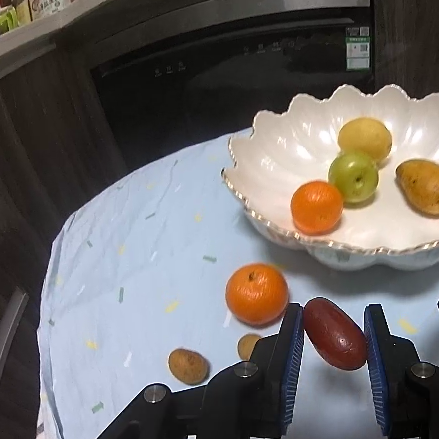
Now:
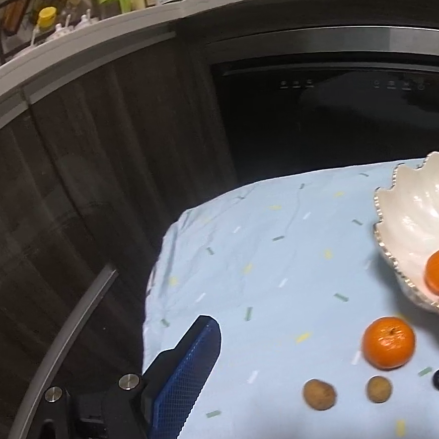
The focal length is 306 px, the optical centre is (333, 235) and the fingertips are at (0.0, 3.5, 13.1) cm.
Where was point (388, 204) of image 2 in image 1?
[245, 150]
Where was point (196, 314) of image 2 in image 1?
[77, 307]
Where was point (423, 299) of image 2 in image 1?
[286, 238]
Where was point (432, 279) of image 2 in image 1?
[299, 218]
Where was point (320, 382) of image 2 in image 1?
[184, 350]
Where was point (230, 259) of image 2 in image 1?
[107, 246]
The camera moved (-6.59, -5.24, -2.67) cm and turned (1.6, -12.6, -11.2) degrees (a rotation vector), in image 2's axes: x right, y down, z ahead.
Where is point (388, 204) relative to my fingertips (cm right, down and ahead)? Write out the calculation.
Match in image 1: (245, 150)
Lens distortion: too large to triangulate
Depth by eye ~ 33.5 cm
Right of the camera = (x - centre x) * depth / focal length = (388 - 333) * 33.5 / 306 = 6.0 cm
Down from the camera = (y - centre y) * depth / focal length = (204 - 235) * 33.5 / 306 = -3.4 cm
Offset = (right, down, depth) - fingertips = (6.0, -3.4, 33.5) - (0.0, 3.5, 13.1) = (6.0, -6.9, 20.4) cm
Would the fingertips close on that exact spot? no
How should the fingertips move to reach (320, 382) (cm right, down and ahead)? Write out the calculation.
Match in image 1: (184, 350)
Lens distortion: too large to triangulate
Depth by eye ~ 22.8 cm
Right of the camera ~ -1.1 cm
Down from the camera ~ 11.9 cm
Offset = (right, down, depth) - fingertips = (-1.1, 11.9, 22.8) - (0.0, 3.5, 13.1) = (-1.1, 8.4, 9.7) cm
Would the fingertips close on that exact spot? no
